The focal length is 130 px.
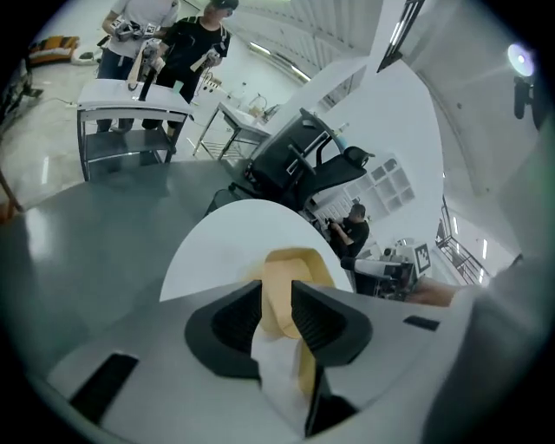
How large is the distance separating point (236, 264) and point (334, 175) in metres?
1.031

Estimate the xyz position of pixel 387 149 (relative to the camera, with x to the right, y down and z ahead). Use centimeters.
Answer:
(200.4, -126.2, 177.6)

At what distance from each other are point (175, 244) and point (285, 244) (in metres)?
0.750

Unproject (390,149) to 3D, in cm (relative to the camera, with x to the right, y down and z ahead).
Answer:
(206.9, -126.4, 175.0)

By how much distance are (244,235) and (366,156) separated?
3.577 feet

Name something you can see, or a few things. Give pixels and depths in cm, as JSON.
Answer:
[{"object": "container", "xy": [299, 264], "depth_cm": 26.4}]

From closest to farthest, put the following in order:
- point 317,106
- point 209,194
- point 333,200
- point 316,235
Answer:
point 316,235
point 209,194
point 333,200
point 317,106

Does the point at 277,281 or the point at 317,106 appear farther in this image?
the point at 317,106

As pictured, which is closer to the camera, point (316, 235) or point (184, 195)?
point (316, 235)

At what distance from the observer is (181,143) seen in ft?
4.658

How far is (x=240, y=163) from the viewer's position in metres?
1.677

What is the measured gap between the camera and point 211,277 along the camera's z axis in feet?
0.469

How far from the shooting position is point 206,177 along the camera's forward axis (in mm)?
1116

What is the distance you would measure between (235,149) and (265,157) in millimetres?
1049

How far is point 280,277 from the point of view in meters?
0.220

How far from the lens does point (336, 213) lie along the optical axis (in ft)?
7.043

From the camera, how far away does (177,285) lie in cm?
11.0

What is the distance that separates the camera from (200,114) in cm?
215.6
